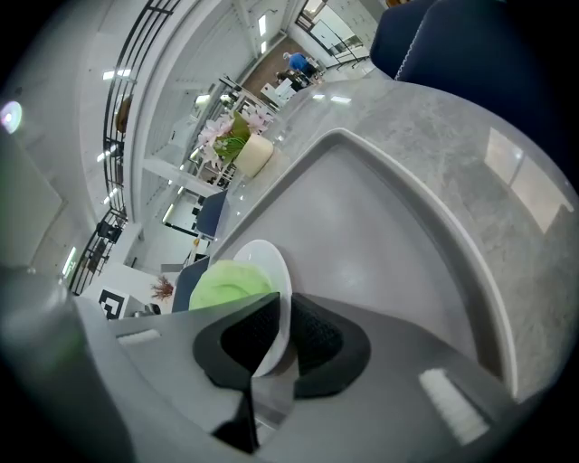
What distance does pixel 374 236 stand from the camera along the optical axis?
0.089m

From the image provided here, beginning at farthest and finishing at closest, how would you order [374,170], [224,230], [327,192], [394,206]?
[224,230] > [327,192] > [374,170] > [394,206]

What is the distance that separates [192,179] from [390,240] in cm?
358.8

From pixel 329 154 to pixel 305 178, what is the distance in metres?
0.044

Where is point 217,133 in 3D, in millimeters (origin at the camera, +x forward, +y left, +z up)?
(282, 177, 242)

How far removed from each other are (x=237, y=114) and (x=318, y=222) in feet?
1.249

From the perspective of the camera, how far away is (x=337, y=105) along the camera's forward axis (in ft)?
0.688

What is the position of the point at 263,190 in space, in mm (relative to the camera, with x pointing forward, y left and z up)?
(311, 56, 91)

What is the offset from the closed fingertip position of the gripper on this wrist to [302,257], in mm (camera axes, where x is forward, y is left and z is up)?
(29, -22, 24)

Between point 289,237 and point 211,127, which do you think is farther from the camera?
point 211,127

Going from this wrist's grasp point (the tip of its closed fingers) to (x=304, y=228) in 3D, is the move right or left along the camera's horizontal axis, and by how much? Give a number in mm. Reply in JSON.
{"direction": "right", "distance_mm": 25}

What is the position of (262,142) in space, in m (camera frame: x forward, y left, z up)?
(0.352, 0.071, 0.250)

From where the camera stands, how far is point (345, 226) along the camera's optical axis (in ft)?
0.364

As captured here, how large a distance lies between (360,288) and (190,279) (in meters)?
0.690

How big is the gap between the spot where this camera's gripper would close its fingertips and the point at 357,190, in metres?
0.111

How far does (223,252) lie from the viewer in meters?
0.322

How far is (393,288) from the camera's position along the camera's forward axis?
0.223 feet

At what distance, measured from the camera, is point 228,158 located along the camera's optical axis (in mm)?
349

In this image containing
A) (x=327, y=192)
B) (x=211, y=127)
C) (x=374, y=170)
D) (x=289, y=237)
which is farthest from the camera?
(x=211, y=127)

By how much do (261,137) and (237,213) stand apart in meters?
0.238

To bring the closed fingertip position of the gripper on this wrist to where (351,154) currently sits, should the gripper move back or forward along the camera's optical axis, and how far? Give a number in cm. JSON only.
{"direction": "forward", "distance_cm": 2.0}

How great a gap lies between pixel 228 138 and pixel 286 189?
260 mm

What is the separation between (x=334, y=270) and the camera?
0.105 meters

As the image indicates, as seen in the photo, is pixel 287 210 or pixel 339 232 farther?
pixel 287 210

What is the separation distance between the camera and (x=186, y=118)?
69.17 inches

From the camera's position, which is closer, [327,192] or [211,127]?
[327,192]

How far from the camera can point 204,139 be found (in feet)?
0.969
